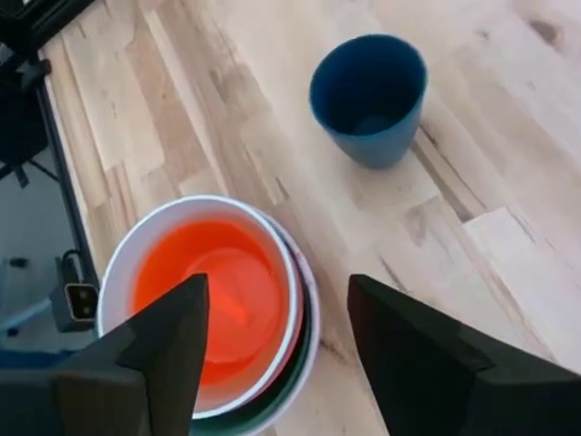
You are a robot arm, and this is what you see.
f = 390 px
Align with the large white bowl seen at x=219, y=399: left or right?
left
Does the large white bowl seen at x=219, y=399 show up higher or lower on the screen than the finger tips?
lower
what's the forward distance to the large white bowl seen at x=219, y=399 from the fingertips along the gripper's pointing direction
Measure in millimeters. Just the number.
101
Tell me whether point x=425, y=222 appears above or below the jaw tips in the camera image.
above
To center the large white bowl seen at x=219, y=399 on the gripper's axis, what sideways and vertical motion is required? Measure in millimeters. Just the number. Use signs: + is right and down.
-25, 141
